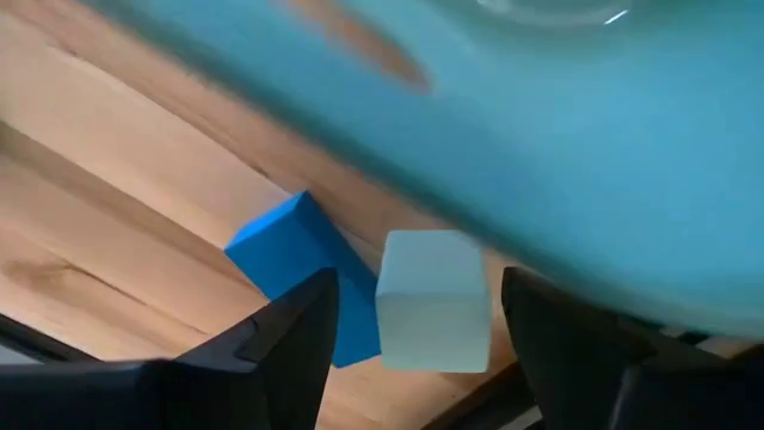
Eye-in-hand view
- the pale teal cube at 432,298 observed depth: 10 cm.
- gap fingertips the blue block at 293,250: 4 cm.
